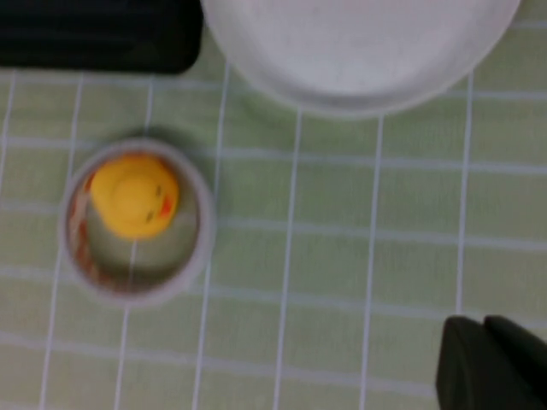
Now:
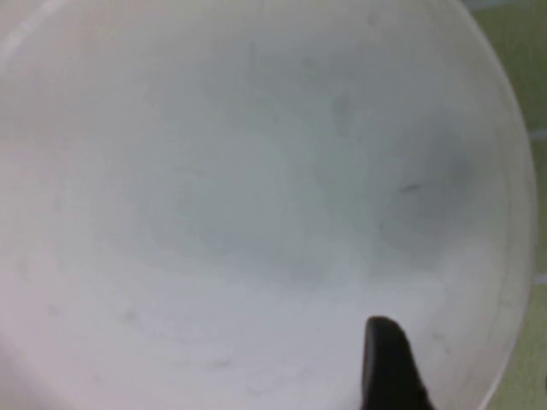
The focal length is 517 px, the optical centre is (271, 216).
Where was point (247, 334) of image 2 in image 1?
[362, 44]
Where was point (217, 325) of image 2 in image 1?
[347, 38]
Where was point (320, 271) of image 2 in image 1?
[407, 19]
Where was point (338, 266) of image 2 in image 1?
[417, 18]
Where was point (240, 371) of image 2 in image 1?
[354, 61]
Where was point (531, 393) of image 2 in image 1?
[499, 90]
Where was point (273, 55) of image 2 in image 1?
out of view
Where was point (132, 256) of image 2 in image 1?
out of view
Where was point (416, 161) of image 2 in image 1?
out of view
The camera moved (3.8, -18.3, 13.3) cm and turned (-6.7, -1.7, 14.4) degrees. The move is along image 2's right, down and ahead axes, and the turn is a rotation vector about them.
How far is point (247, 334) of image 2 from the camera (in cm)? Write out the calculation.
In image 1: (362, 44)
Lens distortion: small
Corrected for the turn = (362, 44) rotated by (6.7, 1.7, -14.4) degrees = (327, -47)
Shift in y = -47 - 334 = -381 px
Pixels from centre = -47 - 216 = -263 px
Depth = (focal length * move down - pixels from centre * move ahead) / shift = (517 * (-18.3) - (-263) * 13.3) / (-381) = (-9461.1 - (-3497.9)) / (-381) = -5963.2 / (-381) = 15.7 cm
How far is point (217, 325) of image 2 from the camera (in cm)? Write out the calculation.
In image 1: (347, 38)
Lens distortion: small
Corrected for the turn = (347, 38) rotated by (6.7, 1.7, -14.4) degrees = (310, -49)
Shift in y = -49 - 325 = -374 px
Pixels from centre = -49 - 216 = -265 px
Depth = (focal length * move down - pixels from centre * move ahead) / shift = (517 * (-18.3) - (-265) * 13.3) / (-374) = (-9461.1 - (-3524.5)) / (-374) = -5936.6 / (-374) = 15.9 cm
